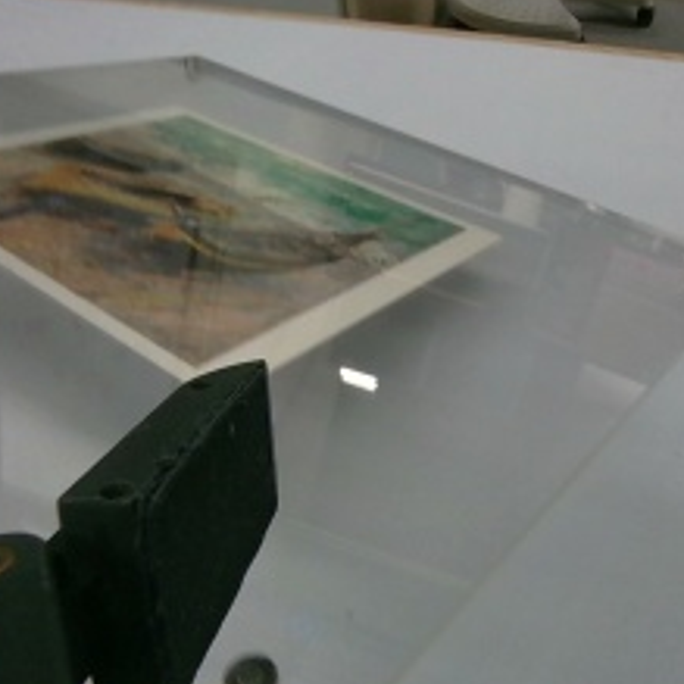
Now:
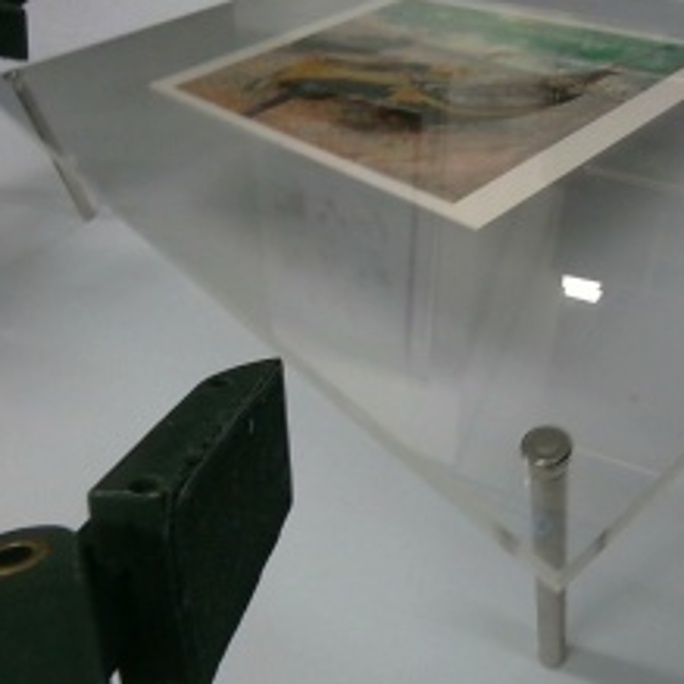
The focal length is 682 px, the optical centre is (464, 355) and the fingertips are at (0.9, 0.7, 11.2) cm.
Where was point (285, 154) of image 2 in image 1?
[11, 279]
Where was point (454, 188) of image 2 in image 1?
[198, 350]
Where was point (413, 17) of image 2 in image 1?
[187, 138]
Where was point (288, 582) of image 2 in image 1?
out of view
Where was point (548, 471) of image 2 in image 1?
out of view
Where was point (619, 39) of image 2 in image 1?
[386, 202]
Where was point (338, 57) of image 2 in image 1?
[97, 171]
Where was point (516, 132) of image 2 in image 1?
[274, 291]
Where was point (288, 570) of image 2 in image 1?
out of view
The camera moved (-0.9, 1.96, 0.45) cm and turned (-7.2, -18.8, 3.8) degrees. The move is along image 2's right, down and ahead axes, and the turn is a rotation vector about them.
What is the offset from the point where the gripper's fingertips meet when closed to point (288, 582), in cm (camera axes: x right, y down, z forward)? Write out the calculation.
Same point in image 1: out of view, so can't triangulate
Depth ≈ 17.4 cm
Right of the camera = (x - centre x) × depth / focal length = (288 - 464) × 17.4 / 682 = -4.5 cm
Down from the camera = (y - centre y) × depth / focal length = (582 - 355) × 17.4 / 682 = 5.8 cm
From the fingertips = (right, down, depth) - fingertips = (-4.5, 5.8, 17.4) - (0.9, 0.7, 11.2) = (-5.4, 5.1, 6.2) cm
Between the fingers? no
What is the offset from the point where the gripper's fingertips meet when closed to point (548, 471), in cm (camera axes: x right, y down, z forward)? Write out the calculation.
Same point in image 1: out of view, so can't triangulate
Depth ≈ 10.3 cm
Right of the camera = (x - centre x) × depth / focal length = (548 - 464) × 10.3 / 682 = 1.3 cm
Down from the camera = (y - centre y) × depth / focal length = (471 - 355) × 10.3 / 682 = 1.8 cm
From the fingertips = (right, down, depth) - fingertips = (1.3, 1.8, 10.3) - (0.9, 0.7, 11.2) = (0.4, 1.1, -0.9) cm
Between the fingers? yes
